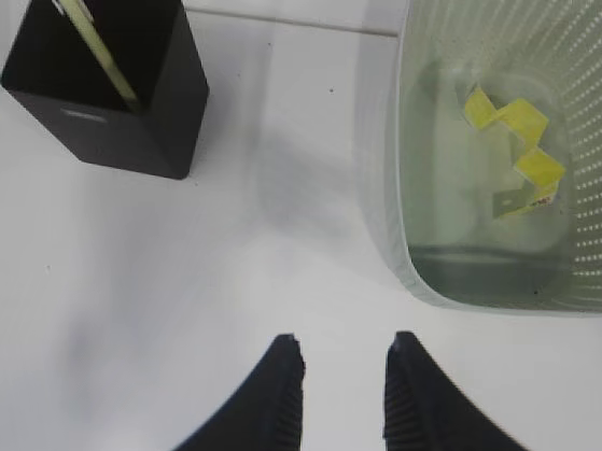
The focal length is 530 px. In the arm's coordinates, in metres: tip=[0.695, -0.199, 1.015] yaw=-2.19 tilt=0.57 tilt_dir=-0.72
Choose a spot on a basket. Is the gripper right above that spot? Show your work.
Basket: pixel (597, 250)
Spot straight below the gripper: (312, 324)
Gap right in the picture ≈ 0.187 m
Gap up in the picture ≈ 0.048 m
Picture right, in the arm's axes = (cos(yaw), sin(yaw)) = (cos(-2.19), sin(-2.19)) = (-0.580, -0.814)
Picture up, in the arm's axes = (-sin(yaw), cos(yaw)) = (0.814, -0.580)
Move = gap right × picture right + gap up × picture up = 0.187 × (-0.580, -0.814) + 0.048 × (0.814, -0.580) = (-0.069, -0.180) m
New position = tip + move = (0.695, -0.199) + (-0.069, -0.180) = (0.626, -0.379) m
Distance to move = √((-0.069)² + (-0.180)²) = 0.193 m
Lined up (within 0.02 m)? 0.193 ≥ 0.02, so no
